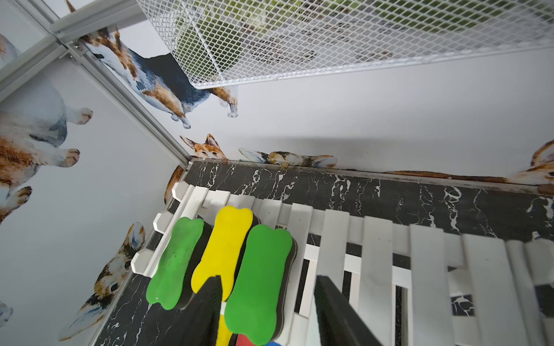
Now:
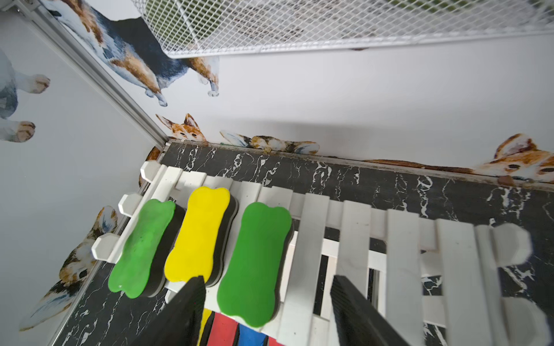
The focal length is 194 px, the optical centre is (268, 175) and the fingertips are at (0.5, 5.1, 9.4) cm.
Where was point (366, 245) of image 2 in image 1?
[389, 261]
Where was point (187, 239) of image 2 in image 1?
[212, 254]
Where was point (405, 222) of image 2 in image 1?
[428, 238]
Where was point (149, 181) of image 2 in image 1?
[179, 200]
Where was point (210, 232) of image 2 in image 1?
[233, 248]
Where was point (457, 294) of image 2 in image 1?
[489, 314]
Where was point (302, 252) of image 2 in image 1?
[323, 268]
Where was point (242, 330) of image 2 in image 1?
out of view
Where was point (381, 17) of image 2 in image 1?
[392, 36]
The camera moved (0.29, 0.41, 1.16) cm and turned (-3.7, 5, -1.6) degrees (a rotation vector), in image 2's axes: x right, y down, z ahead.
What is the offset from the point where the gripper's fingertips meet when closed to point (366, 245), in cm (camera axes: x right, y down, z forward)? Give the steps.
Match in image 1: (389, 261)
Lens distortion: small
With the camera's turn undone = (389, 261) rotated by (3.7, -5, 1.6) degrees = (362, 246)
Parallax in x = 362 − 366 = -4 px, too small to triangulate
Estimated depth ≈ 14.1 cm
Right of the camera ≈ 7.1 cm
Down from the camera ≈ 4.8 cm
Offset = (right, down, depth) − fingertips = (7.1, 4.8, 14.1) − (0.5, 5.1, 9.4) = (6.6, -0.3, 4.7) cm
Between the fingers? no
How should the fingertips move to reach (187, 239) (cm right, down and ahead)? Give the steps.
Match in image 1: (212, 254)
Lens distortion: small
With the camera's turn undone = (212, 254) rotated by (3.7, -5, 1.6) degrees = (193, 240)
Parallax in x = 193 − 187 = 6 px, too small to triangulate
Estimated depth ≈ 15.0 cm
Right of the camera ≈ -6.3 cm
Down from the camera ≈ 4.6 cm
Offset = (right, down, depth) − fingertips = (-6.3, 4.6, 15.0) − (0.5, 5.1, 9.4) = (-6.8, -0.5, 5.6) cm
Between the fingers? no
